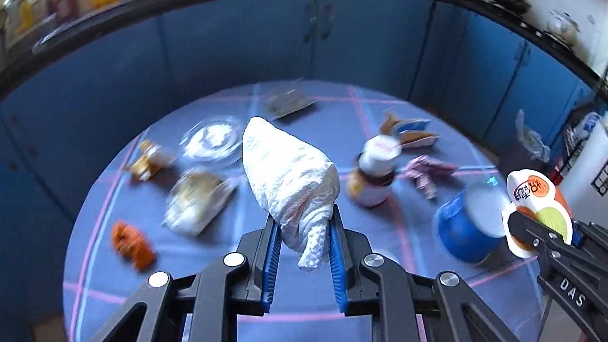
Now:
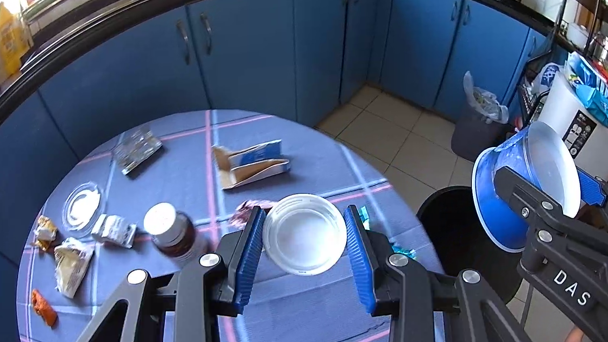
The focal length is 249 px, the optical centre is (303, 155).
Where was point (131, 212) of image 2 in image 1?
hidden
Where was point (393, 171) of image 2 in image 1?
hidden
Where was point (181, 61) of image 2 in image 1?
[301, 39]
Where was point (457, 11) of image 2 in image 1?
[520, 52]
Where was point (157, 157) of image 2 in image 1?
[308, 111]
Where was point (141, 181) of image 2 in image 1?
[294, 127]
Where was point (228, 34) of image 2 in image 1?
[342, 27]
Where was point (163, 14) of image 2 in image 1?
out of view
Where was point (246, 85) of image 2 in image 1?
[342, 78]
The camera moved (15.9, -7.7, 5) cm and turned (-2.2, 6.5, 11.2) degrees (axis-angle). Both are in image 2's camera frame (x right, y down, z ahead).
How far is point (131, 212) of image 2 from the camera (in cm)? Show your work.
Match in image 1: hidden, so can't triangulate
Estimated depth ≈ 24.6 cm
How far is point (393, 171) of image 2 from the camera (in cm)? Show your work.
Match in image 1: hidden, so can't triangulate
Estimated depth ≈ 106.9 cm
